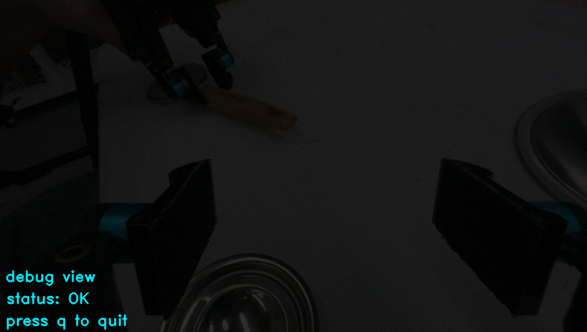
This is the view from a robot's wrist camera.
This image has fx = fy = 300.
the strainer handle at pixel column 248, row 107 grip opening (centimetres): 2.2
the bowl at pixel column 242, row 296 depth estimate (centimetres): 14.7
